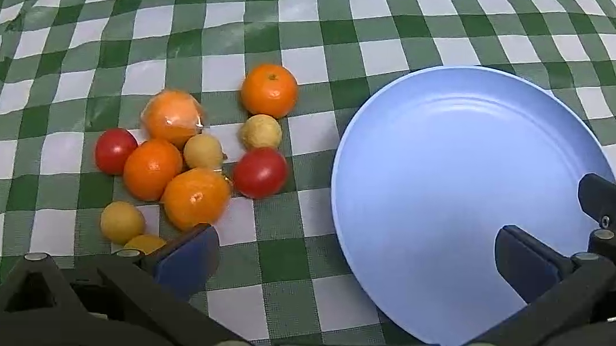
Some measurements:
**If this photo were rotated 90 degrees clockwise, would the red cherry tomato seen at (262, 171) be below or above the yellow-green fruit seen at (122, 220)?**
below

**Which arrow key, right or left, moves a cursor on this image from the yellow-green fruit seen at (122, 220) toward the red cherry tomato seen at (262, 171)?**
right

